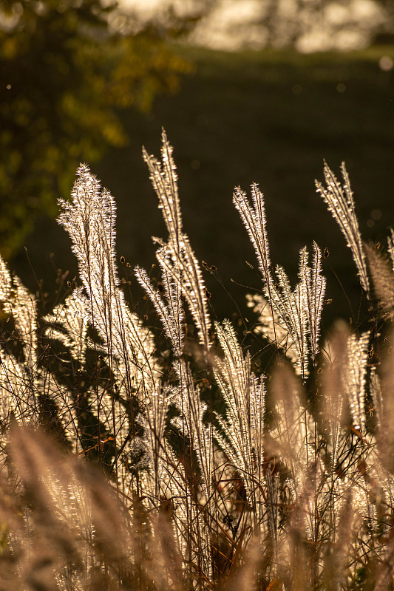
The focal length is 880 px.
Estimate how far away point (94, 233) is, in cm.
149.1
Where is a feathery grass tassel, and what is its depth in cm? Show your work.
Pixel: (344, 218)
Endpoints: (325, 162), (369, 299)
Size in the image = √((369 - 325)² + (299 - 162)²) = 144 px
Physical size ≈ 24.0 cm
Depth = focal length · physical size / size in the image = 880 · 24.0 / 144 = 146.7 cm
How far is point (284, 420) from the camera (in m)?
1.542
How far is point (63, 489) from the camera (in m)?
1.495
